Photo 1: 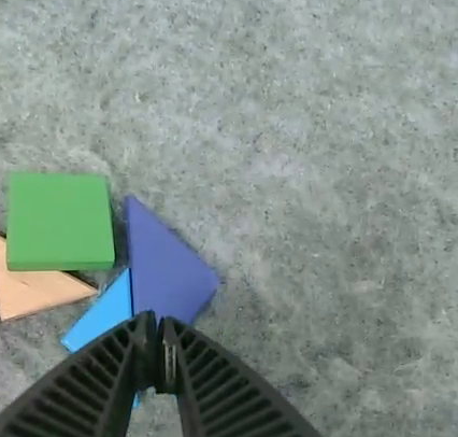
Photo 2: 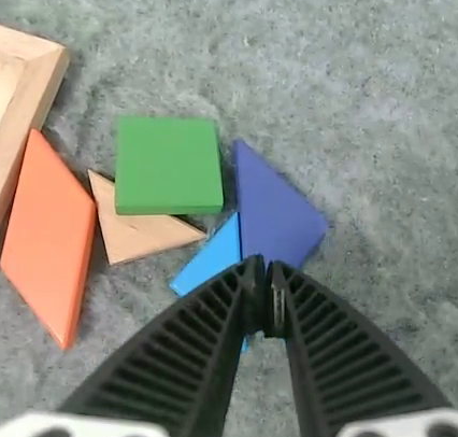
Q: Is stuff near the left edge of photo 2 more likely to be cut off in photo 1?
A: yes
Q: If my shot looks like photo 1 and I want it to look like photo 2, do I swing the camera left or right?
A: left
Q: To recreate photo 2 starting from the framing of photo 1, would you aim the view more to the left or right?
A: left
